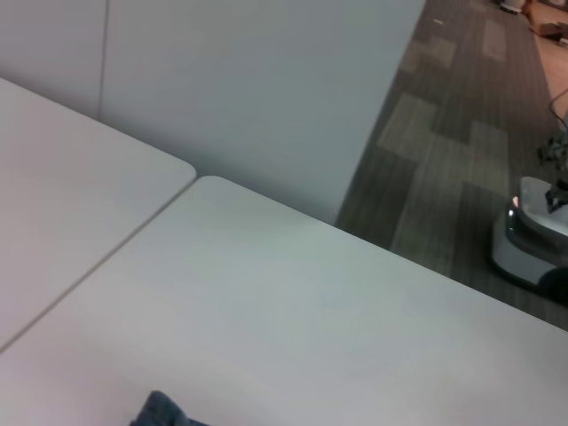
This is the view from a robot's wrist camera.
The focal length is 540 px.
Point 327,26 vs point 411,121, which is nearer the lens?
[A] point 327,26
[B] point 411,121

[A] point 327,26

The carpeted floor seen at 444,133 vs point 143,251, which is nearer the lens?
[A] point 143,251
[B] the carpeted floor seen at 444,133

[A] point 143,251

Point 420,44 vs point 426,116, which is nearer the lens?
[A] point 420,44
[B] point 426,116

[B] point 426,116

